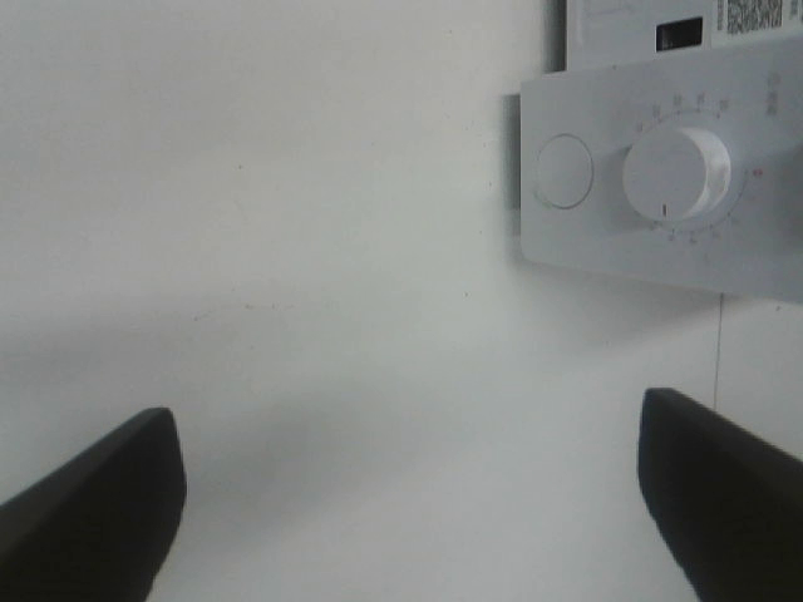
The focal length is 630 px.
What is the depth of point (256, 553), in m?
0.292
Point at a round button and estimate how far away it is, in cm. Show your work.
Position in the image: (565, 169)
Endpoints: (564, 134), (564, 207)
Size in the image = 207 - 134 = 73 px
Real size ≈ 3.5 cm
Depth = focal length × real size / size in the image = 630 × 3.5 / 73 = 30.2 cm
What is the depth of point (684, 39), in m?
0.256
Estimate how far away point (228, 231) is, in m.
0.255
